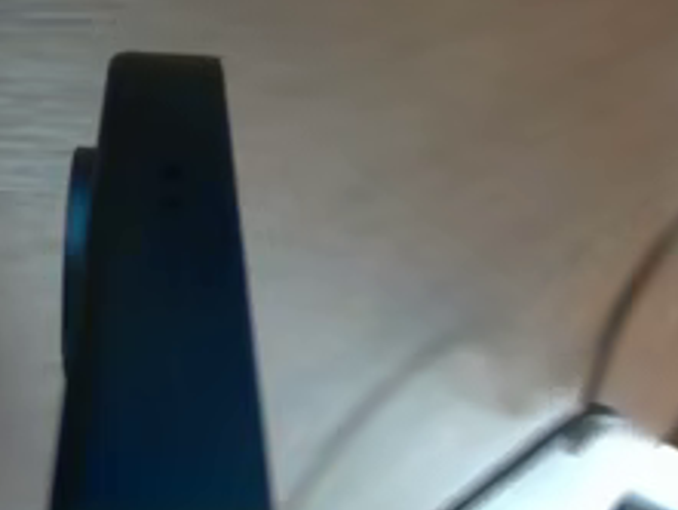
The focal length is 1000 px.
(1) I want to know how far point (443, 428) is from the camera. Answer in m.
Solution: 0.30 m
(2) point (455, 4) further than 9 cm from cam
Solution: Yes
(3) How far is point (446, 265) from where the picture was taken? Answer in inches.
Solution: 10 in
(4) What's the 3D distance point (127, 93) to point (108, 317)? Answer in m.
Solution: 0.03 m
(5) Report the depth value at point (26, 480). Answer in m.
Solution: 0.14 m
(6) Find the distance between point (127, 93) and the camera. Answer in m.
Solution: 0.09 m
